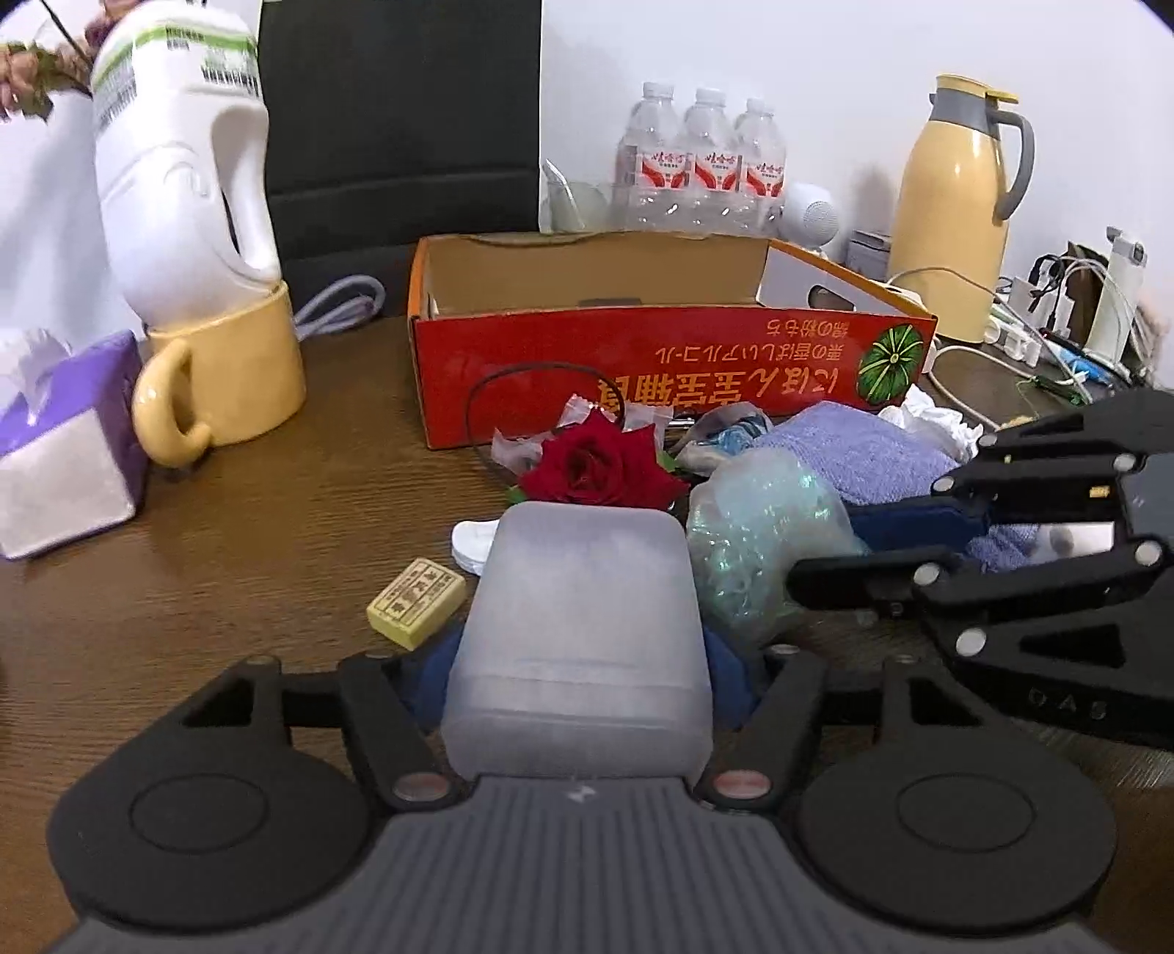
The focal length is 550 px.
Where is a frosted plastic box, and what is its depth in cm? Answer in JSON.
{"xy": [580, 624], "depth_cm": 12.7}
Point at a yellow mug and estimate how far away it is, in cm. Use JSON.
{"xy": [228, 375], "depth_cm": 25.2}
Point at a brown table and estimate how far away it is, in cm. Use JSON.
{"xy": [257, 529], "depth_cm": 21.7}
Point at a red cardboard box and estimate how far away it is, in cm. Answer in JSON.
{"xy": [661, 368], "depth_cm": 27.1}
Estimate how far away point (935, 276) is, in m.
0.468
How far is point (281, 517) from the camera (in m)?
0.224
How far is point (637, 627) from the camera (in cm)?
12.7
